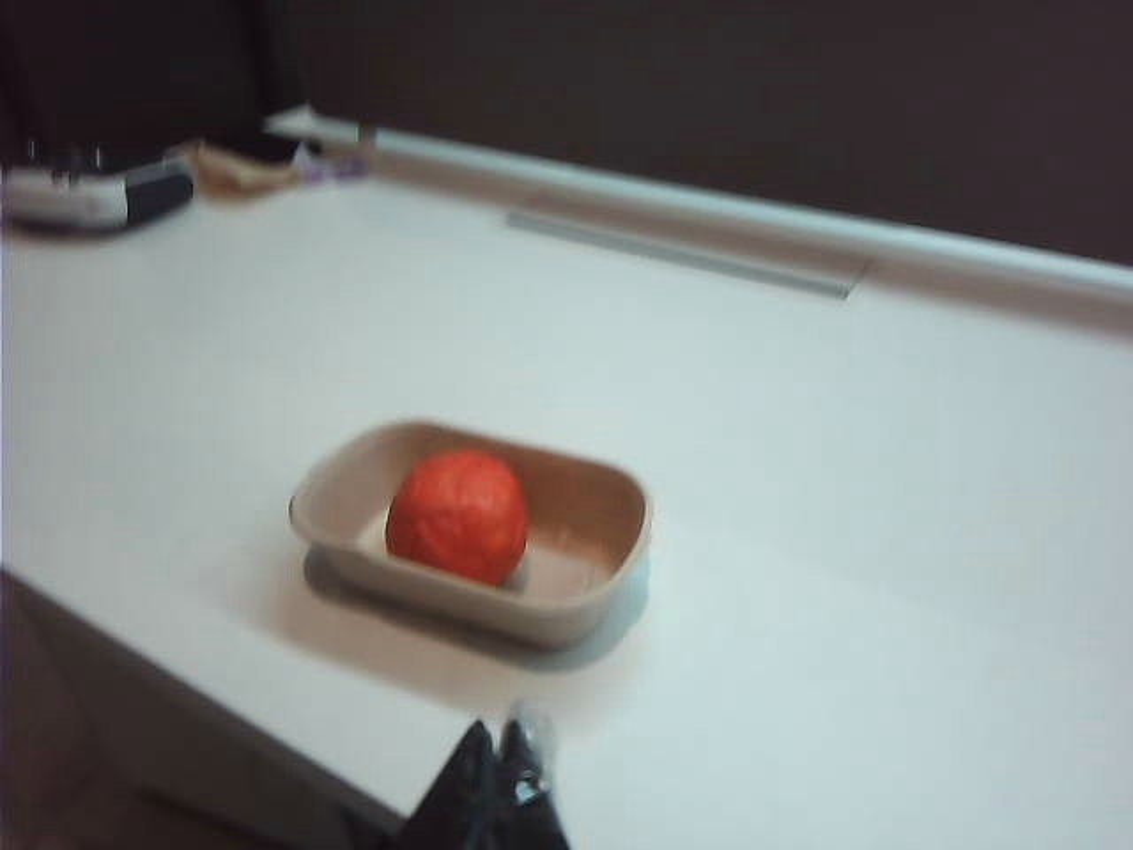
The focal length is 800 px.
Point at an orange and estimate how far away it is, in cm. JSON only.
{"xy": [457, 512], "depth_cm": 38.9}
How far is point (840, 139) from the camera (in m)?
0.78
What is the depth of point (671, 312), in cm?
69.4
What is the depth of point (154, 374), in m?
0.62
